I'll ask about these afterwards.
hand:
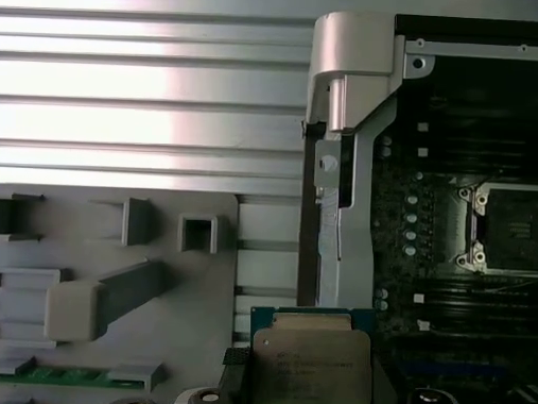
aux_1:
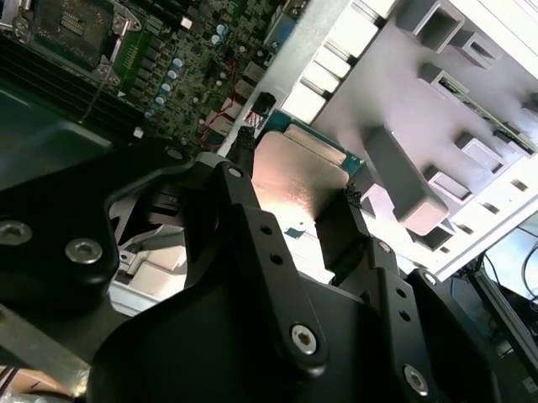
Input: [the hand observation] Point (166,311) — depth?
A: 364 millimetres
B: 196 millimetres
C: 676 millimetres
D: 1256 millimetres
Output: A: 364 millimetres
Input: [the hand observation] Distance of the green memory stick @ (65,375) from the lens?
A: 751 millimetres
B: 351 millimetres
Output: B: 351 millimetres
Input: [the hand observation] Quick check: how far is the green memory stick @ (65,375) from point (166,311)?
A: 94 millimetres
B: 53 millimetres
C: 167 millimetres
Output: A: 94 millimetres
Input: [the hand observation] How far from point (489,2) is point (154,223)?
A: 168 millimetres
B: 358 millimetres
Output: B: 358 millimetres
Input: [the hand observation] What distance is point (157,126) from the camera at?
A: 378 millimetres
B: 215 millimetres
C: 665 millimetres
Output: A: 378 millimetres
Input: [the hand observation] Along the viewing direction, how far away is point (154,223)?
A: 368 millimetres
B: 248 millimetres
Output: A: 368 millimetres
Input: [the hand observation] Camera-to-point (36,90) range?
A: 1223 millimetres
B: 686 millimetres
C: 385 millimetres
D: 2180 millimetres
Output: C: 385 millimetres
